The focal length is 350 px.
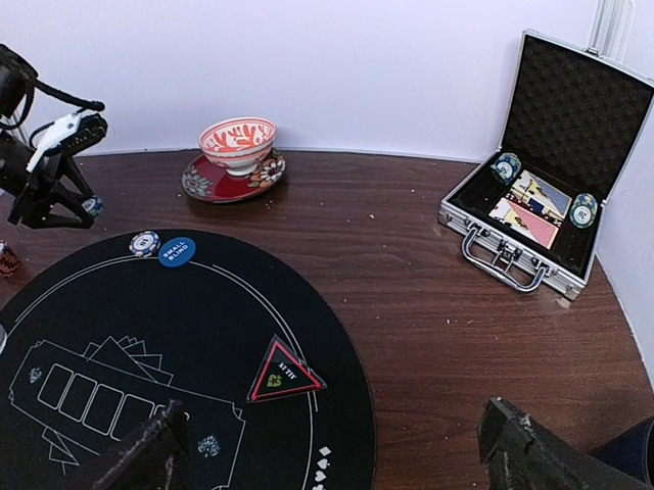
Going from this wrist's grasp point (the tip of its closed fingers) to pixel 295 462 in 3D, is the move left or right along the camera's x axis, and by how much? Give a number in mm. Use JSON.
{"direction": "left", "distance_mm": 29}

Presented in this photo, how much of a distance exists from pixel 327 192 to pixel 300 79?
19.6 cm

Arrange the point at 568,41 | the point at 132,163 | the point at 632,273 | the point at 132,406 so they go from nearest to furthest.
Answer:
the point at 132,406
the point at 632,273
the point at 568,41
the point at 132,163

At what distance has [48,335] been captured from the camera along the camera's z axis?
293 millimetres

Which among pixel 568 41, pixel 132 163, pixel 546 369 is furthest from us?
pixel 132 163

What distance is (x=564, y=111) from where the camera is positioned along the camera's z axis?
1.314 ft

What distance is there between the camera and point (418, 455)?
234 mm

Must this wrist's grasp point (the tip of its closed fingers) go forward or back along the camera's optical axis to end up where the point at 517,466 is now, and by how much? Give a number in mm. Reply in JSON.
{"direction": "back", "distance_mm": 21}

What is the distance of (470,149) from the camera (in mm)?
562

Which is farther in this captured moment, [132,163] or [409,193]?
[132,163]

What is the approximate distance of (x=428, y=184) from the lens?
49.7 cm

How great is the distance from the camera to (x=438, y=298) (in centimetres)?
34.9

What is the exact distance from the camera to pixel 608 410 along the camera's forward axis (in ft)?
0.781

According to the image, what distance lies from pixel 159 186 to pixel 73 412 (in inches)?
14.19

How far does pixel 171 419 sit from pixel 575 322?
400 mm

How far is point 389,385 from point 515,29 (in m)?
0.518

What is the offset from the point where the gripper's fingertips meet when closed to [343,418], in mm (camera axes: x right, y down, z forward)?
(8, 89, 166)

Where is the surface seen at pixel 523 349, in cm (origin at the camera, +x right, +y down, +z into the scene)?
(19.2, 10.8, 29.9)

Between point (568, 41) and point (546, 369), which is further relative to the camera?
point (568, 41)

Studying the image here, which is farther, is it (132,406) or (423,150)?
(423,150)

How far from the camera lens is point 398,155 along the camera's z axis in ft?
1.819

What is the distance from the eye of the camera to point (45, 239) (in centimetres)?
40.9

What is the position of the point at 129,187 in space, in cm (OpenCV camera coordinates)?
(-33.2, -9.0, 49.7)

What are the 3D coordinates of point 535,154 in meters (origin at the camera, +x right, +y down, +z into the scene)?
(0.329, -0.141, 0.481)

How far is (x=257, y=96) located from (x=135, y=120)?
0.259 m

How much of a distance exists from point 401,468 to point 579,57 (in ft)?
1.692

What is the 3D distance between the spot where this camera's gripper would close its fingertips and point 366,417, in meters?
0.190
